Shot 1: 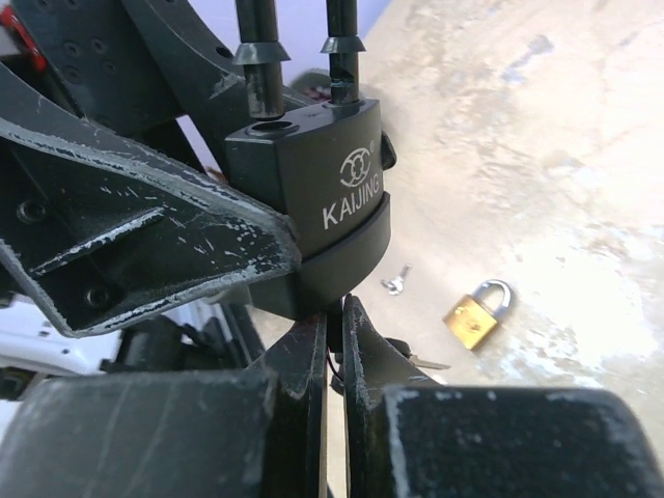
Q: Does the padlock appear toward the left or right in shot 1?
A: Right.
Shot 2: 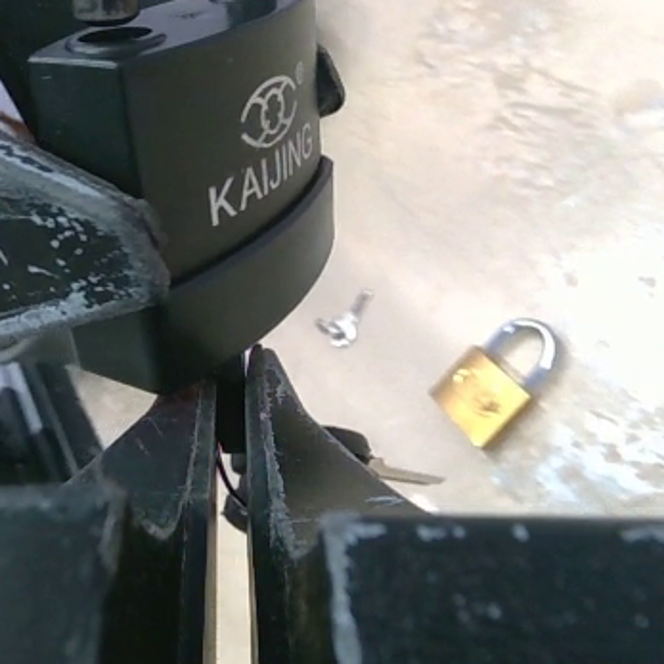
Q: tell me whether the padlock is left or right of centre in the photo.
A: Right.
